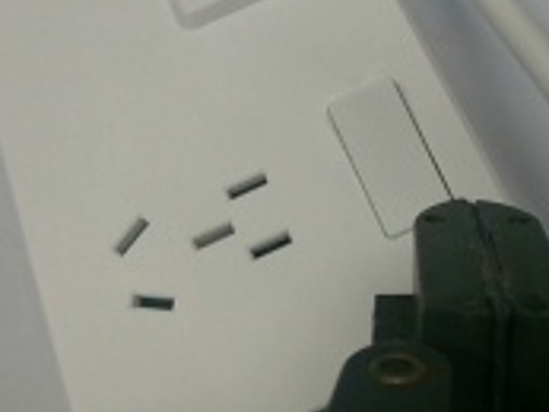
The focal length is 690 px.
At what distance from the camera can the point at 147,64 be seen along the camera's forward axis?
0.147 m

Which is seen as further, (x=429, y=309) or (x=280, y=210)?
(x=280, y=210)

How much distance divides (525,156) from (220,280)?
7.0cm

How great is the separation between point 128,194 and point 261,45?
39mm

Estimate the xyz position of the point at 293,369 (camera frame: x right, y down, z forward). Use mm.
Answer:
(4, 28, 118)

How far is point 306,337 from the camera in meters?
0.119

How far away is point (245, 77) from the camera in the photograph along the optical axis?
139 mm

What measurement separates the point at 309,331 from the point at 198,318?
20mm

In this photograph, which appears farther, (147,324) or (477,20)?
(477,20)

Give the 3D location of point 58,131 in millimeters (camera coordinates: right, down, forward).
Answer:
(-42, -15, 148)

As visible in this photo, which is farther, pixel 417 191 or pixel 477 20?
pixel 477 20

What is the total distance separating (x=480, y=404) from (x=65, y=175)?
0.098 metres

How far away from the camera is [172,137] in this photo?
14.0 centimetres

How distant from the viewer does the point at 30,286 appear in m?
0.167

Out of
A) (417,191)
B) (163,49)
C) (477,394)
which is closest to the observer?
(477,394)

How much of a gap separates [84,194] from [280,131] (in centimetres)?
4.0

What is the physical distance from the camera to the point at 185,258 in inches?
5.15

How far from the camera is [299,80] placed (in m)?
0.136

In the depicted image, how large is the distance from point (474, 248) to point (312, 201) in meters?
0.046

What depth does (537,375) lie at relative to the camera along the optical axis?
0.236ft

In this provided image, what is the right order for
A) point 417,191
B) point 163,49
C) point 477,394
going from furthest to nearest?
point 163,49 > point 417,191 > point 477,394

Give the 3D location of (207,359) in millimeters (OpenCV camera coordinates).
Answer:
(-11, 27, 123)

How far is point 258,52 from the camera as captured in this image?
0.461ft
